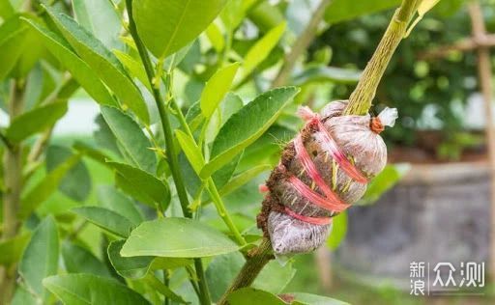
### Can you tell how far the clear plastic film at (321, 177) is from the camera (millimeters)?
Roughly 762 mm from the viewpoint.

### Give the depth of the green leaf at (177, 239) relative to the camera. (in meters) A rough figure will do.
Depth: 0.76 m.

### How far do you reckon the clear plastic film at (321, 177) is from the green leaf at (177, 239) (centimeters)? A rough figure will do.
Around 10 cm, point to point.

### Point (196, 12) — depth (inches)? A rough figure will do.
About 29 in from the camera.

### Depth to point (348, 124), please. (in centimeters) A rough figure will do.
That's 75 cm.

